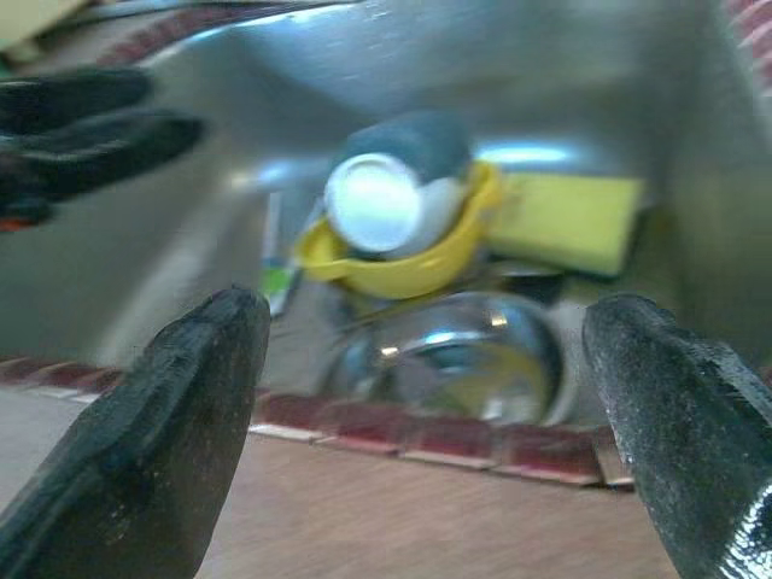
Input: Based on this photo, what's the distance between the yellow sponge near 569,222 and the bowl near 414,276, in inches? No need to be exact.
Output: Best guess: 4 inches.
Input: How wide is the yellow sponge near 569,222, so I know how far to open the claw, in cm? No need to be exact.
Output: Around 8 centimeters across.
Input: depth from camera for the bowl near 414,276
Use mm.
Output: The bowl near 414,276 sits about 292 millimeters away.
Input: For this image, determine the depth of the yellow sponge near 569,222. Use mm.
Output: Approximately 306 millimeters.
